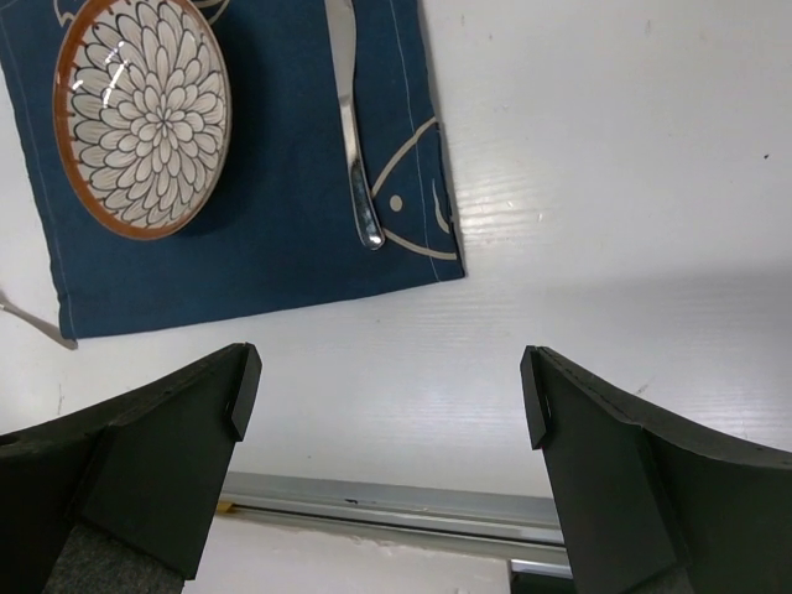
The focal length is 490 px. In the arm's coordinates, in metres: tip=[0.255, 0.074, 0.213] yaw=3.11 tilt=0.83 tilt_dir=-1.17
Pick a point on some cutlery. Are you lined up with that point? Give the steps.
Cutlery: pixel (342, 27)
Going straight down, the gripper lands at: (523, 286)
Offset right in the picture ≈ -0.134 m
Offset up in the picture ≈ 0.184 m
Picture right, in the arm's axes = (cos(yaw), sin(yaw)) = (cos(3.11), sin(3.11)) = (-1.000, 0.032)
Picture up, in the arm's axes = (-sin(yaw), cos(yaw)) = (-0.032, -1.000)
Move = offset right × picture right + offset up × picture up = -0.134 × (-1.000, 0.032) + 0.184 × (-0.032, -1.000) = (0.128, -0.188) m
Goal = tip + move = (0.255, 0.074) + (0.128, -0.188) = (0.383, -0.114) m
Length of the move = √(0.128² + (-0.188)²) = 0.227 m
Lined up (within 0.02 m)? 0.227 ≥ 0.02, so no
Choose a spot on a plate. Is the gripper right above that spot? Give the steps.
Plate: pixel (141, 77)
Going straight down, the gripper lands at: (523, 286)
Offset right in the picture ≈ -0.337 m
Offset up in the picture ≈ 0.171 m
Picture right, in the arm's axes = (cos(yaw), sin(yaw)) = (cos(3.11), sin(3.11)) = (-1.000, 0.032)
Picture up, in the arm's axes = (-sin(yaw), cos(yaw)) = (-0.032, -1.000)
Move = offset right × picture right + offset up × picture up = -0.337 × (-1.000, 0.032) + 0.171 × (-0.032, -1.000) = (0.332, -0.182) m
Goal = tip + move = (0.255, 0.074) + (0.332, -0.182) = (0.587, -0.108) m
Length of the move = √(0.332² + (-0.182)²) = 0.379 m
Lined up (within 0.02 m)? 0.379 ≥ 0.02, so no
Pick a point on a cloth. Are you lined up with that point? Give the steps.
Cloth: pixel (274, 244)
Going straight down, the gripper lands at: (523, 286)
Offset right in the picture ≈ -0.204 m
Offset up in the picture ≈ 0.026 m
Picture right, in the arm's axes = (cos(yaw), sin(yaw)) = (cos(3.11), sin(3.11)) = (-1.000, 0.032)
Picture up, in the arm's axes = (-sin(yaw), cos(yaw)) = (-0.032, -1.000)
Move = offset right × picture right + offset up × picture up = -0.204 × (-1.000, 0.032) + 0.026 × (-0.032, -1.000) = (0.203, -0.033) m
Goal = tip + move = (0.255, 0.074) + (0.203, -0.033) = (0.458, 0.041) m
Length of the move = √(0.203² + (-0.033)²) = 0.206 m
Lined up (within 0.02 m)? 0.206 ≥ 0.02, so no
